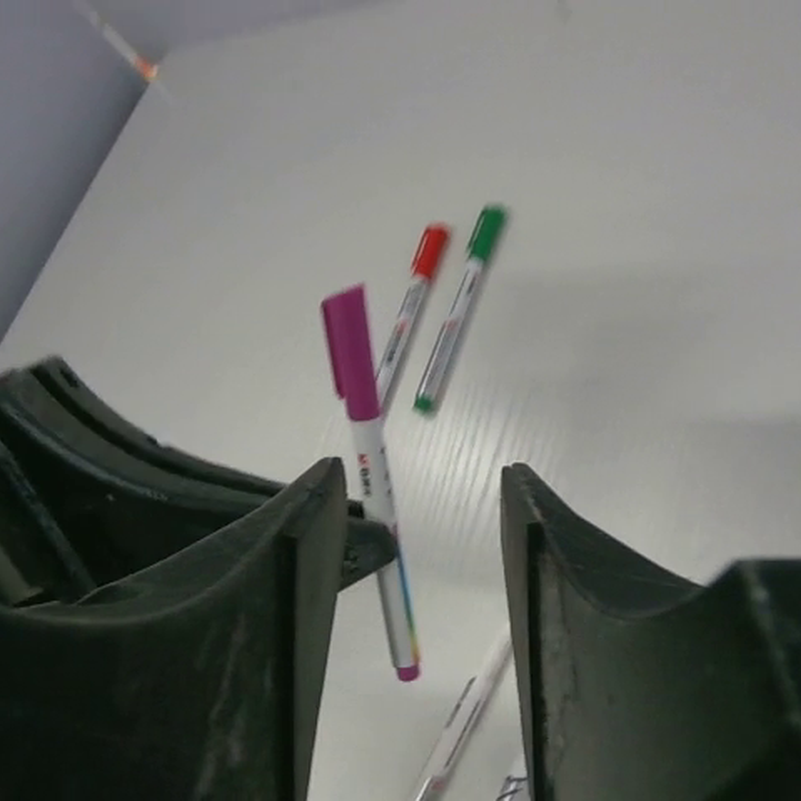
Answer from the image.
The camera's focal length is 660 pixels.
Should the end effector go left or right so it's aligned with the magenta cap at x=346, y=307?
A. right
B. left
B.
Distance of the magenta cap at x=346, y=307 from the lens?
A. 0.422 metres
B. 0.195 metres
B.
